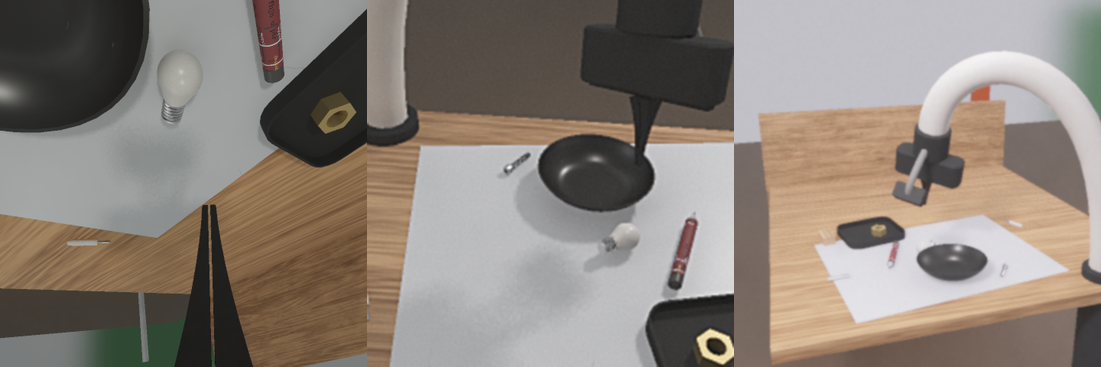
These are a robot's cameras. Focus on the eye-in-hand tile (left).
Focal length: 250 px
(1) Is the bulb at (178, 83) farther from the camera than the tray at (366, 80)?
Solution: no
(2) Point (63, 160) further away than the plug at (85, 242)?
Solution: no
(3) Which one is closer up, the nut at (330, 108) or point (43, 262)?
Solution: the nut at (330, 108)
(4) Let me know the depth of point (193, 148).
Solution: 26.1cm
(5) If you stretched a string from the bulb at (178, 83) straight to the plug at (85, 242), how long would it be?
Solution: 29.2cm
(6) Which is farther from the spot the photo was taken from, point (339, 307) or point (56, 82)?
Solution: point (339, 307)
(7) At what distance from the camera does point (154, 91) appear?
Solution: 20.1cm
